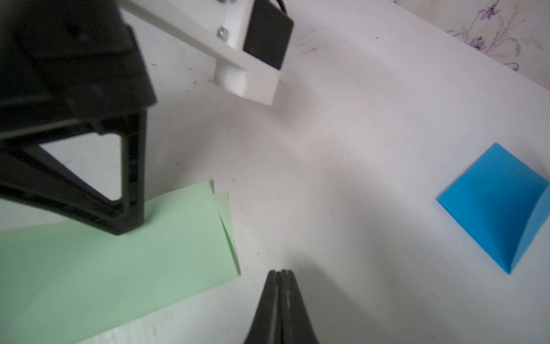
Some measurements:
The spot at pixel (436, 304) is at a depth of 0.12 m.
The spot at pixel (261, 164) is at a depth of 0.15 m.
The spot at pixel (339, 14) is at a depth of 0.32 m.
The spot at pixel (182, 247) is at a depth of 0.12 m.
